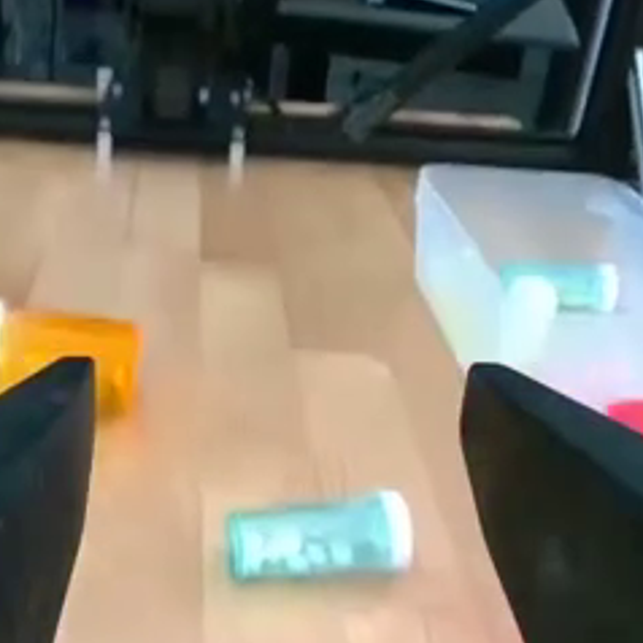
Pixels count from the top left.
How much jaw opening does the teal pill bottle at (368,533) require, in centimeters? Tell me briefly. 2.4 cm, roughly.
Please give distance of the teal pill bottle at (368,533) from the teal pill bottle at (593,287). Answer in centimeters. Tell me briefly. Estimated: 25.6 cm.
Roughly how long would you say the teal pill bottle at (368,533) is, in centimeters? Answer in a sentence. It's about 6.5 cm long.
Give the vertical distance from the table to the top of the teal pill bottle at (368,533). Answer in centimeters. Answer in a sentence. Its top is 2.7 cm up.
